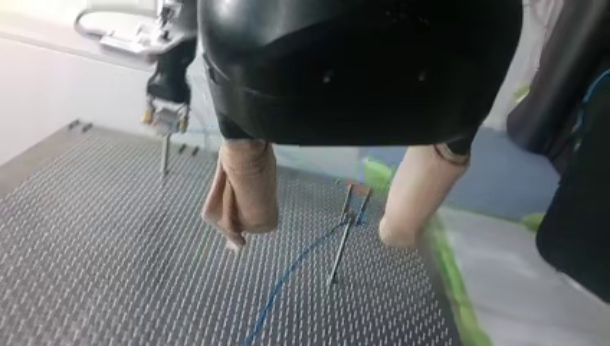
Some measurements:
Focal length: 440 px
From where this photo was taken, how far away is point [557, 154]? Use centimetres.
~138.8 cm.
Give me the direct distance from point [581, 227] to point [42, 215]. Use centimetres.
~100.6 cm.
Find the distance between point [134, 280] and point [75, 69]. Use centimetres.
~103.0 cm.
I want to know how far point [81, 169] is from the camera. Use centimetres.
~81.7 cm.
